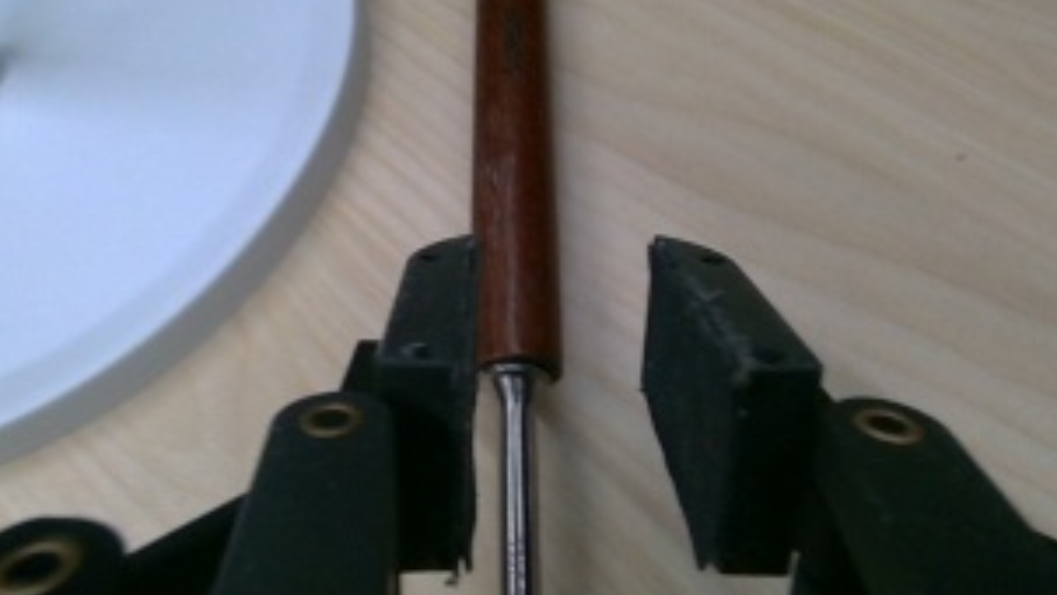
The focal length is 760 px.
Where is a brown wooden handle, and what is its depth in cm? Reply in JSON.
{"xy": [519, 323], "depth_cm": 13.2}
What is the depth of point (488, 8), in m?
0.185
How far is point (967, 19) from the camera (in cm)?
18.0
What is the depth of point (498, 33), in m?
0.180
